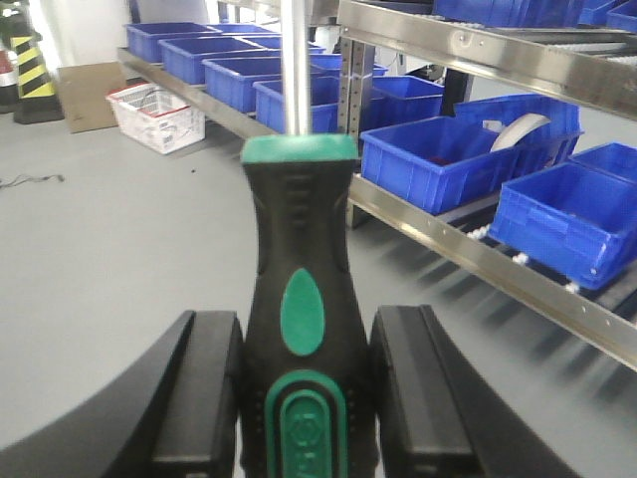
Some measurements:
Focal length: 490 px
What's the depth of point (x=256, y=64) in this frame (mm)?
2360
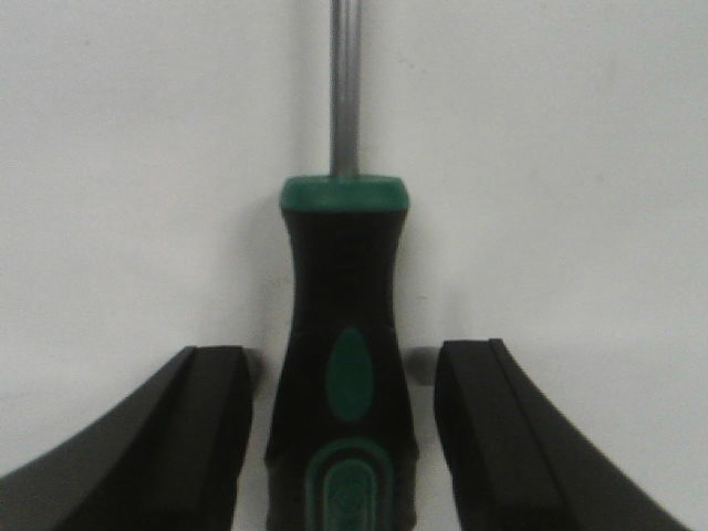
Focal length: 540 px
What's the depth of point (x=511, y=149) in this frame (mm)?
126
